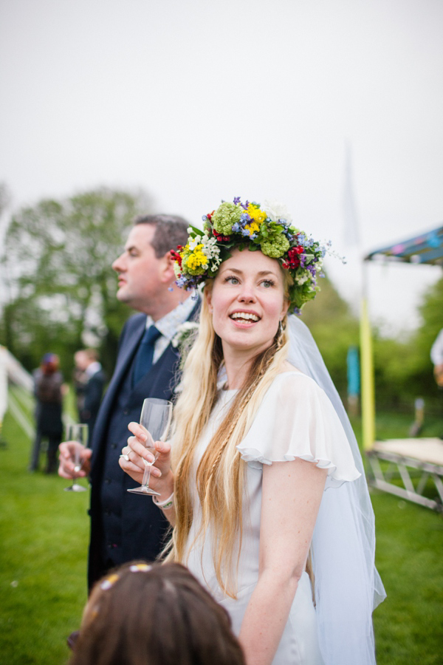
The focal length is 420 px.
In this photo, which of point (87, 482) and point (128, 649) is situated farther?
point (87, 482)

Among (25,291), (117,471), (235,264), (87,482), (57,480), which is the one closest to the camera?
(235,264)

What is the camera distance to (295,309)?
79.5 inches

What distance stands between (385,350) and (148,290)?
523 inches

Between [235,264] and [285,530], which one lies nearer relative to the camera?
[285,530]

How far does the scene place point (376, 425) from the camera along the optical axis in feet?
47.1

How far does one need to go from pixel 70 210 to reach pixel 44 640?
2686cm

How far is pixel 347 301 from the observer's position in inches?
878

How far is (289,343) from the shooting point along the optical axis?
1.79m

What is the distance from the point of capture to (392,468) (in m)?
8.69

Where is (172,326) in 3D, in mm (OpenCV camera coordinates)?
(-308, -39, 2631)

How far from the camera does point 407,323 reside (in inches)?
529

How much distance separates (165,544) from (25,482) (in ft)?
22.6

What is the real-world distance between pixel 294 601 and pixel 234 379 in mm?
847

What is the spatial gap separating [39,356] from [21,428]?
50.3 feet

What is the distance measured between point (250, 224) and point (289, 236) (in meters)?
0.18

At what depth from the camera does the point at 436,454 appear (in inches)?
242

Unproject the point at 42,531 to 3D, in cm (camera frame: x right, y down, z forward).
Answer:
(-240, 267, 563)

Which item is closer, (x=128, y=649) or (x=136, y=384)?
(x=128, y=649)

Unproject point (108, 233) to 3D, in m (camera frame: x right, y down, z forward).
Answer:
(-7.23, -6.37, 26.95)

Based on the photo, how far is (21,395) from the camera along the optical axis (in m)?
16.5

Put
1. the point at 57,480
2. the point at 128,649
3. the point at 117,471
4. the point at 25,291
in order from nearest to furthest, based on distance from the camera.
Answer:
1. the point at 128,649
2. the point at 117,471
3. the point at 57,480
4. the point at 25,291

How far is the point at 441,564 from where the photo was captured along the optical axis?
4633 mm
